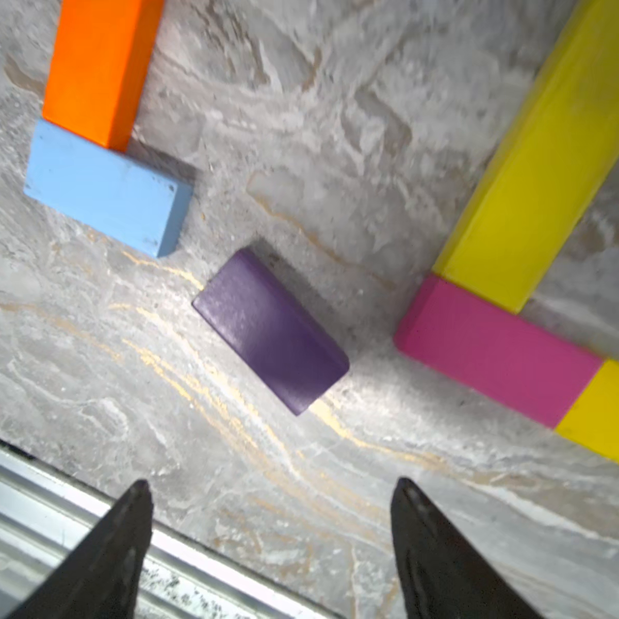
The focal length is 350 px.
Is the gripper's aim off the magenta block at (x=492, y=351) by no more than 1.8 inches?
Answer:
no
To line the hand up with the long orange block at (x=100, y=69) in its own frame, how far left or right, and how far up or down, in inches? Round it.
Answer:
left 3 inches, up 4 inches
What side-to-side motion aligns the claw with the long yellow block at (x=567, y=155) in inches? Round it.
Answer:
right 3 inches
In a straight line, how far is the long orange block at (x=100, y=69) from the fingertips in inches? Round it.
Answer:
6 inches
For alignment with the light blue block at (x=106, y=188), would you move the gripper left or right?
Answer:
left
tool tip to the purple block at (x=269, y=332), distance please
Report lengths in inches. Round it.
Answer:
2 inches
